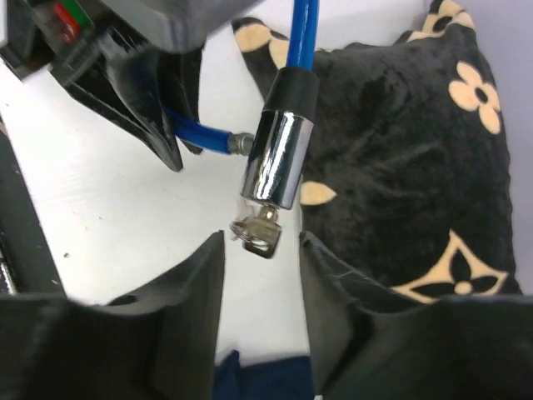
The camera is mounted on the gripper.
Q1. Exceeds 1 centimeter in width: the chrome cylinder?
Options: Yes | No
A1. Yes

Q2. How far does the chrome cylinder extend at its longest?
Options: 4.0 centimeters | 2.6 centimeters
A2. 4.0 centimeters

